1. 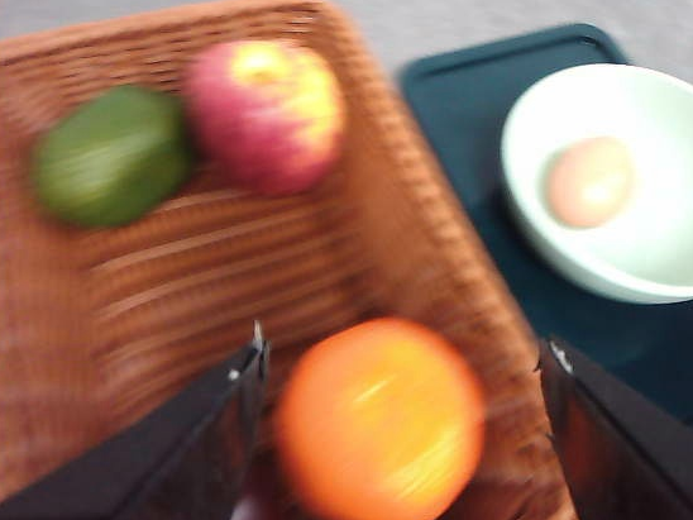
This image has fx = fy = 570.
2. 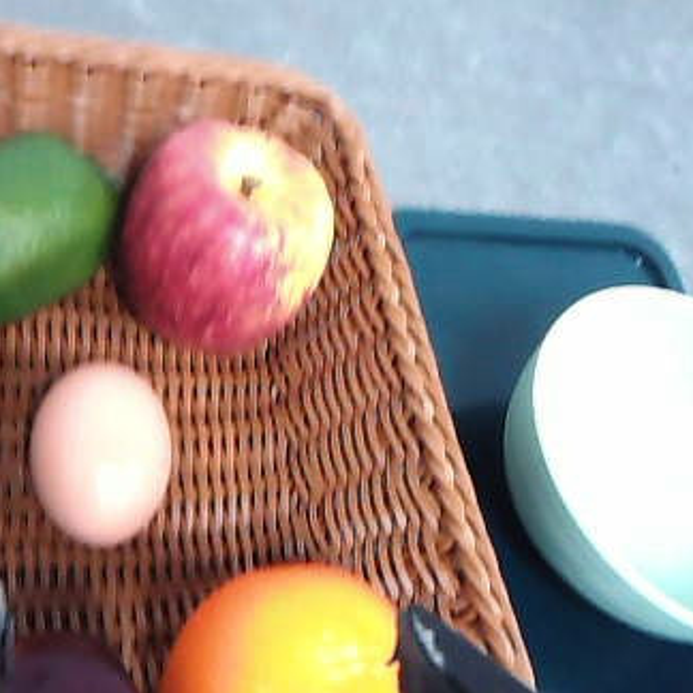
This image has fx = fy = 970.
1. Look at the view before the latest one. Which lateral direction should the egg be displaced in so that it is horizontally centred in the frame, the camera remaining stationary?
Left
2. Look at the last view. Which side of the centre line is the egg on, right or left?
Left
